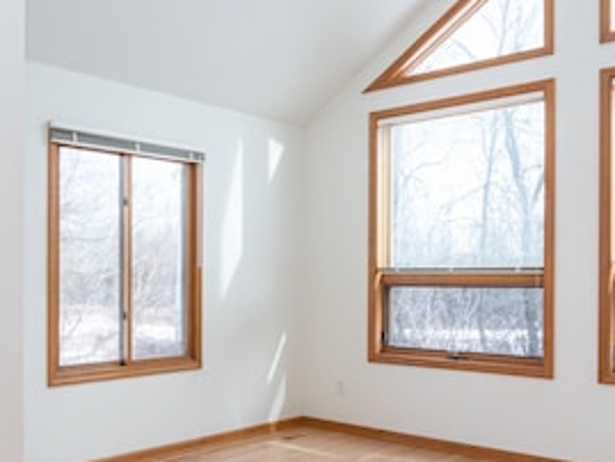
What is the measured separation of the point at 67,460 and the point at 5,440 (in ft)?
7.31

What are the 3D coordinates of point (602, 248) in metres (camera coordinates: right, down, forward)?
(1.62, 0.11, 4.64)

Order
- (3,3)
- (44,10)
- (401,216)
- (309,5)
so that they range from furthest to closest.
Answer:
(401,216)
(309,5)
(44,10)
(3,3)

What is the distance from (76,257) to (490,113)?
9.27 ft

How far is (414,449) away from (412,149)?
2069 mm

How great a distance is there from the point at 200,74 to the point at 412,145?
1.64 metres

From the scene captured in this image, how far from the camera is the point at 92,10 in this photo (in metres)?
3.82

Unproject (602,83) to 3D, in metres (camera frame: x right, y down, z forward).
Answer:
(1.62, -0.83, 4.70)

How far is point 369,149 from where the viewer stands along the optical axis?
559 centimetres

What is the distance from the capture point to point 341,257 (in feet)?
18.7

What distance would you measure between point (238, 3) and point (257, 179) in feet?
4.84

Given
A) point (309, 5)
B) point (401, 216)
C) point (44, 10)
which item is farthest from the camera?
point (401, 216)

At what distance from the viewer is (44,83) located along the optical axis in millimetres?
4002

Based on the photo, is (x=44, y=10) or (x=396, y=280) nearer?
(x=44, y=10)

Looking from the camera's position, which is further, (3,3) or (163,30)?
(163,30)

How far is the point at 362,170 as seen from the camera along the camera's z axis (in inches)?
221

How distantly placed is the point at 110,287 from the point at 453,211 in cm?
237

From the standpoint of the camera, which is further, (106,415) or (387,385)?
(387,385)

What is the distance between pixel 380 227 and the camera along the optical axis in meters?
5.53

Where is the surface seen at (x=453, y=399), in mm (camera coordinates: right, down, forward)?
(926, 1115, 5121)

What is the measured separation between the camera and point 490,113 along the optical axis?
518 centimetres

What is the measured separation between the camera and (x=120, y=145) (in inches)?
173

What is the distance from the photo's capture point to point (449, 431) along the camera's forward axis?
16.8 ft
